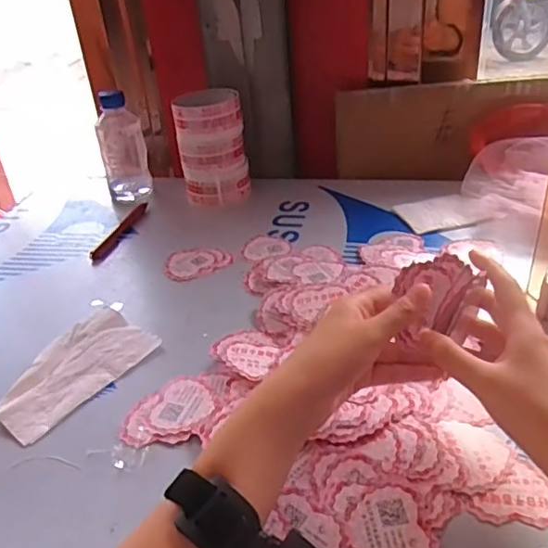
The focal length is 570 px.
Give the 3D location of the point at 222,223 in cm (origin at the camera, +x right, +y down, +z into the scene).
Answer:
(-6.9, -6.8, 76.5)

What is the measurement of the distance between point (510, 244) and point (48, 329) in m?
0.51

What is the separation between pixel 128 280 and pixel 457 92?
494mm

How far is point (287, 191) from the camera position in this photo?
80.4 centimetres

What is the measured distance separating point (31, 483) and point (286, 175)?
56.2 cm

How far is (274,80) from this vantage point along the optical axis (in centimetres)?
77.9

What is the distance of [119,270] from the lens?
65.4 cm

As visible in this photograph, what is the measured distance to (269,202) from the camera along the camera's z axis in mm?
787

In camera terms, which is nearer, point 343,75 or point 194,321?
point 194,321

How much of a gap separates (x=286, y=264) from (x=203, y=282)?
0.09 meters

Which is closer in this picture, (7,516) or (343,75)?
(7,516)

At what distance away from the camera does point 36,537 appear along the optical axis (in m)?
0.38

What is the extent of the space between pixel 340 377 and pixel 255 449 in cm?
7.0

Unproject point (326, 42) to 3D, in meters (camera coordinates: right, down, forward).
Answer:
(0.070, -0.307, 0.761)

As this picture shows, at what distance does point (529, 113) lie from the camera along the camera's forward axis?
75.8 centimetres

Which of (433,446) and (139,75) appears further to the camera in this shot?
(139,75)

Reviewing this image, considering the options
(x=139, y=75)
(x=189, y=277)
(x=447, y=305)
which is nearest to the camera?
(x=447, y=305)

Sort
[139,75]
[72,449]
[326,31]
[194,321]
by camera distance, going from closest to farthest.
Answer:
[72,449] < [194,321] < [326,31] < [139,75]

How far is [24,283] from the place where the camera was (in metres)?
0.65

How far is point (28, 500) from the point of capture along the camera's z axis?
15.87 inches

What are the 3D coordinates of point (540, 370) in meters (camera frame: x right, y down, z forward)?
(0.155, 0.056, 0.335)

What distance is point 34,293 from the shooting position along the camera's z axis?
622 mm

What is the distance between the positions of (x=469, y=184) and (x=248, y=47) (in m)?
0.34
